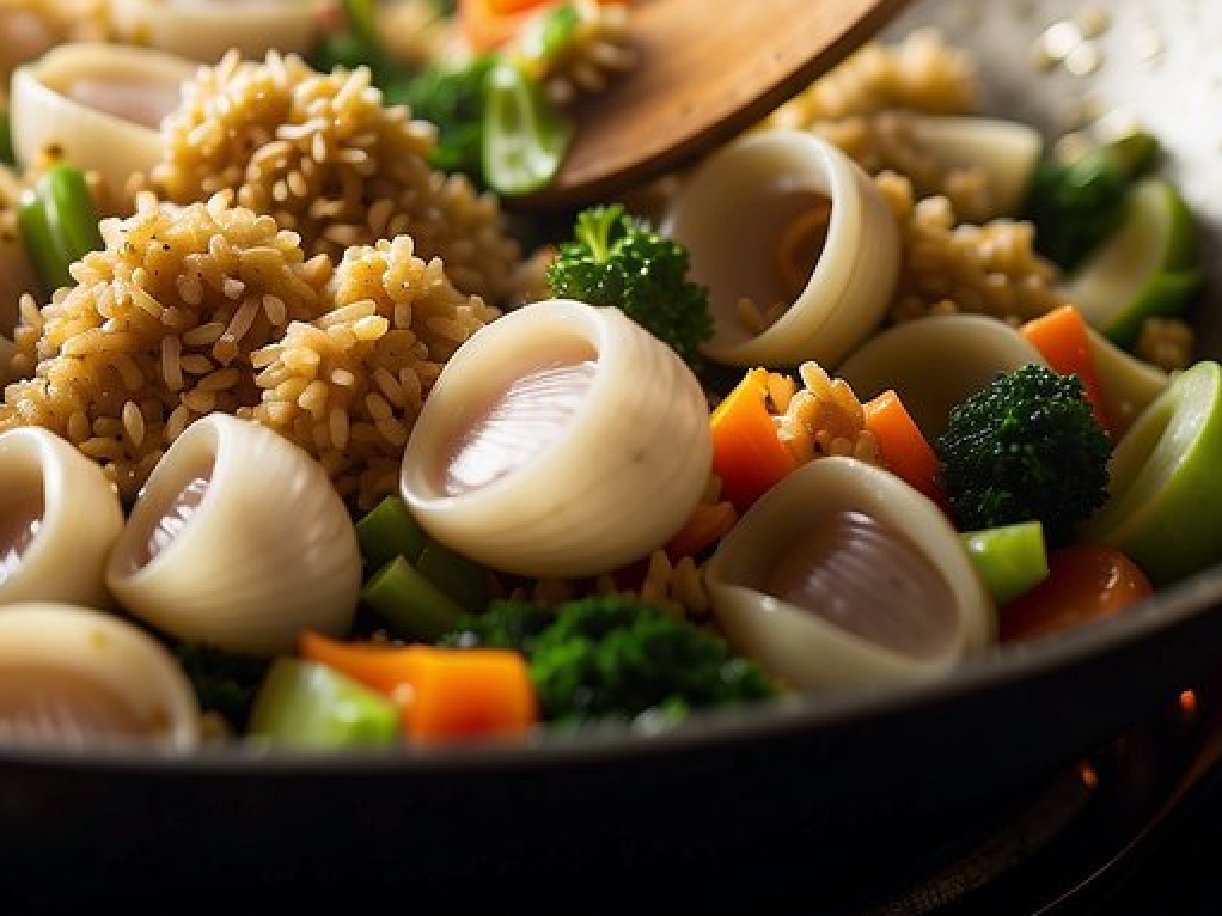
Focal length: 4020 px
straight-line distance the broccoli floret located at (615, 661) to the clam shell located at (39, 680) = 3 in
